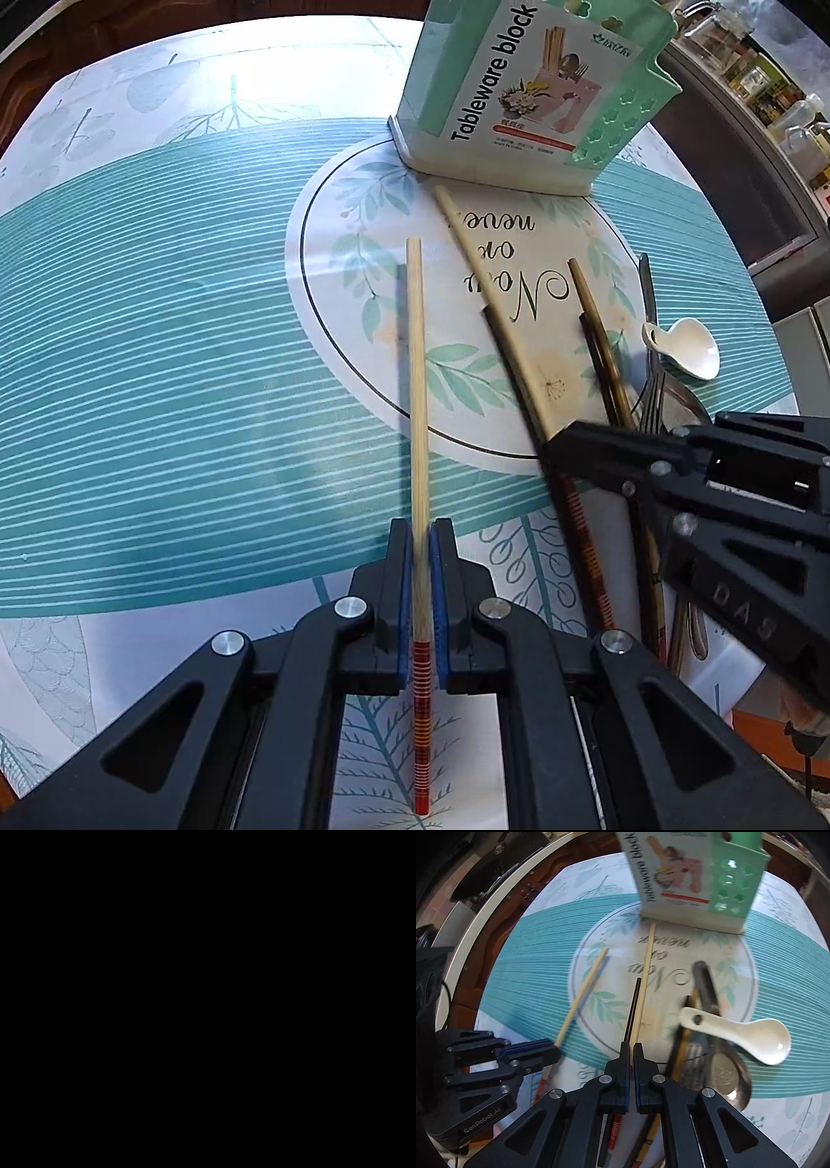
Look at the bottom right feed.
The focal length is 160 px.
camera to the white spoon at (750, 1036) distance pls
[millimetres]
96mm, roughly.
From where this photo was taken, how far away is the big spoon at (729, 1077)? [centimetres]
Roughly 9.9cm.
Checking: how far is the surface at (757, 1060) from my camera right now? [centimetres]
The camera is 9.8cm from the surface at (757, 1060).
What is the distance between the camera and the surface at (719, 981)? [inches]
The camera is 4.9in from the surface at (719, 981).
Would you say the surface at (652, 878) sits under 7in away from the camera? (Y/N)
Y
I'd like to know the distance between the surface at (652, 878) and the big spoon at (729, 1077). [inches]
roughly 7.0in
